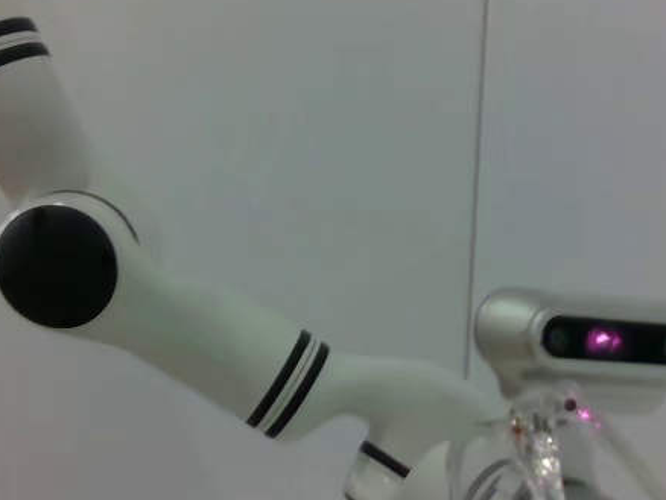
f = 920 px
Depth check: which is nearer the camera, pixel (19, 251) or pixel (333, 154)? pixel (19, 251)
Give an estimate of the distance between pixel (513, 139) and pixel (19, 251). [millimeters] 459
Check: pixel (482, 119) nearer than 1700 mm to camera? Yes
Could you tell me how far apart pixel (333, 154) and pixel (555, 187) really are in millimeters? 186
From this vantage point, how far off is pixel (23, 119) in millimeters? 431
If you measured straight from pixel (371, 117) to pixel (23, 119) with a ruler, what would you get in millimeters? 369
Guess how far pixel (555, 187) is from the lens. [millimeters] 766
